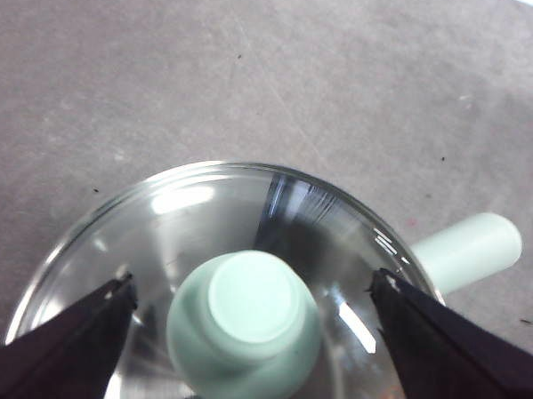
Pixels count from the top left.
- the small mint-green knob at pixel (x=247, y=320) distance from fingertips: 1.5 centimetres
